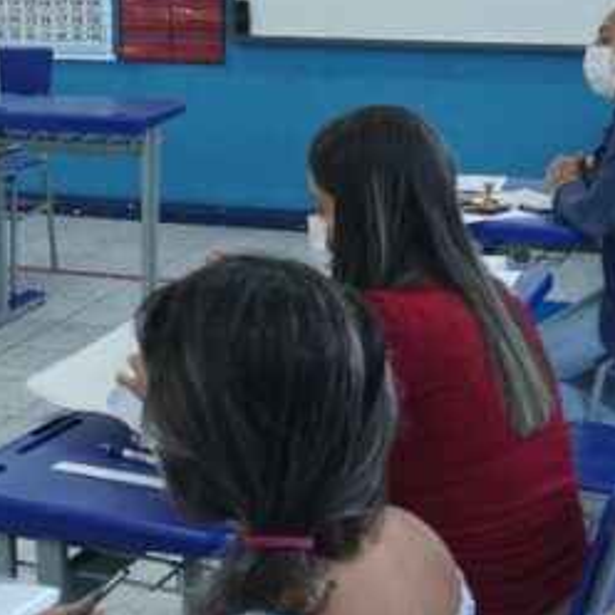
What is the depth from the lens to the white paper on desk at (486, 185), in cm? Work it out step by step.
Edges: (457, 184), (506, 184)
True span across the line of sight ≈ 11.8 cm
Span in pixels = 506 - 457 = 49 px
Focal length ≈ 1760 px
Distance from the camera = focal length * true span / span in pixels = 1760 * 11.8 / 49 = 423.8 cm
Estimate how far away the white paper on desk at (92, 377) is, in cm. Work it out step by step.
Edges: (30, 392), (132, 392)
True span across the line of sight ≈ 13.9 cm
Span in pixels = 132 - 30 = 102 px
Distance from the camera = focal length * true span / span in pixels = 1760 * 13.9 / 102 = 239.8 cm
